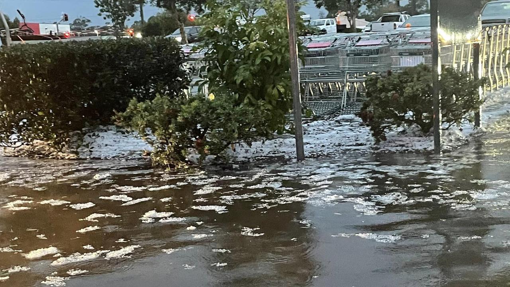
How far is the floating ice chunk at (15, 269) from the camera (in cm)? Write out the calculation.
Opposite edges: (0, 271), (29, 267)
Actual size ≈ 22.4 cm
Size in the image = √((29 − 0)² + (271 − 267)²) = 29 px
Focal length ≈ 520 px
Depth = focal length × actual size / size in the image = 520 × 22.4 / 29 = 401.7 cm
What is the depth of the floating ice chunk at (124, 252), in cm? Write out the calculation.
Opposite edges: (105, 257), (140, 246)
Actual size ≈ 29.1 cm
Size in the image = √((140 − 105)² + (257 − 246)²) = 37 px
Depth = focal length × actual size / size in the image = 520 × 29.1 / 37 = 409.0 cm
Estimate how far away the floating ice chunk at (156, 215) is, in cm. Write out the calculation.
Opposite edges: (141, 220), (173, 212)
Actual size ≈ 31.7 cm
Size in the image = √((173 − 141)² + (220 − 212)²) = 33 px
Depth = focal length × actual size / size in the image = 520 × 31.7 / 33 = 499.5 cm
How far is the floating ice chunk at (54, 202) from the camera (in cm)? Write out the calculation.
Opposite edges: (40, 201), (69, 203)
Actual size ≈ 30.2 cm
Size in the image = √((69 − 40)² + (203 − 201)²) = 29 px
Depth = focal length × actual size / size in the image = 520 × 30.2 / 29 = 541.5 cm
